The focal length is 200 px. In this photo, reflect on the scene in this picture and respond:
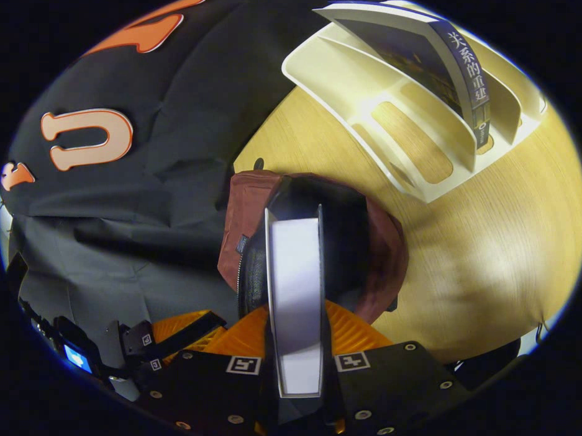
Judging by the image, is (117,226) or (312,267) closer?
(312,267)

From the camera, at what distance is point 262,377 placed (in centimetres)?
5.4

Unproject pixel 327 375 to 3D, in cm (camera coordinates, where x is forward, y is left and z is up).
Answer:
(5.8, -1.6, -7.2)

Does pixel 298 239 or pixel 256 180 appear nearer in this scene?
pixel 298 239

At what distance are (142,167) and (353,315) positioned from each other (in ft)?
2.25

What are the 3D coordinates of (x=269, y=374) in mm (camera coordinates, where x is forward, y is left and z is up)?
(60, 8, -72)

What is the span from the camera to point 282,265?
12.2cm

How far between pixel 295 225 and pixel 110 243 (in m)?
0.74

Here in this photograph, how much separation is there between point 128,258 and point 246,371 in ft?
2.61

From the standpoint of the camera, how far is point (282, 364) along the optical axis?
0.11 meters

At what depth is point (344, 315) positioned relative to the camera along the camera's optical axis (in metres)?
0.11

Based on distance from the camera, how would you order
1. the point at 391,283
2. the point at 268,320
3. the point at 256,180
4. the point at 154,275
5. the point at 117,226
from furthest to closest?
the point at 154,275 > the point at 117,226 > the point at 256,180 > the point at 391,283 > the point at 268,320

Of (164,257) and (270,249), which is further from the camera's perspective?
(164,257)

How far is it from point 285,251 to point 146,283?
2.923ft

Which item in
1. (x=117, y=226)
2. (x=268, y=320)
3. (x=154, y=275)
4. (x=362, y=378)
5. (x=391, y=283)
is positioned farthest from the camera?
(x=154, y=275)

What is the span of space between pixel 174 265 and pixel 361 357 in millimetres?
893

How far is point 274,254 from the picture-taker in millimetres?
123

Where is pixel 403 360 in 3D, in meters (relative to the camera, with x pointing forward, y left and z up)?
(0.056, -0.050, -0.067)

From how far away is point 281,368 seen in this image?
105 mm

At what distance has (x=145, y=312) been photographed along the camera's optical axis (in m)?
0.73

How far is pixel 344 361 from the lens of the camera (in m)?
0.06

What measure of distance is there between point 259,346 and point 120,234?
28.31 inches

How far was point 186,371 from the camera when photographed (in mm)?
51
